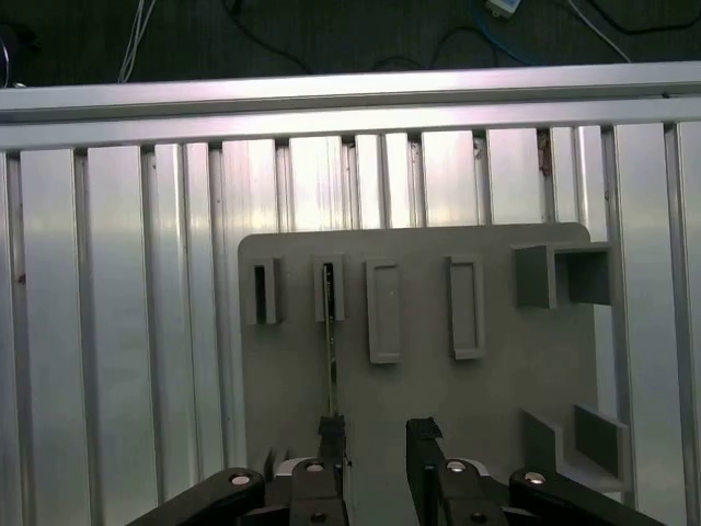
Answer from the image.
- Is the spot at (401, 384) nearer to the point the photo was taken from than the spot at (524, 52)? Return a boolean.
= True
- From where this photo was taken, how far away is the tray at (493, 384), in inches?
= 9.9
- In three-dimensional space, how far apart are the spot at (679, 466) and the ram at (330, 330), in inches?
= 9.0
